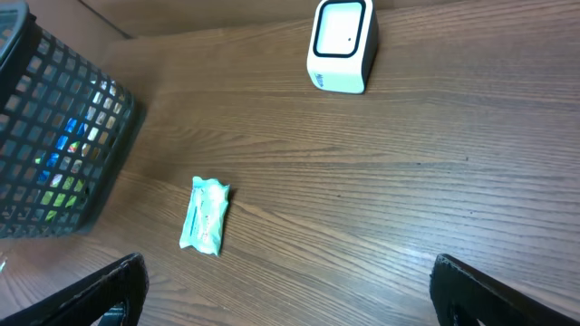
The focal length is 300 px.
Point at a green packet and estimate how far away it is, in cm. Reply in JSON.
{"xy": [208, 200], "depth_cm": 48.7}
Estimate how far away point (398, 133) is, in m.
0.417
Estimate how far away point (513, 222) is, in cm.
32.5
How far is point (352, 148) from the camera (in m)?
0.440
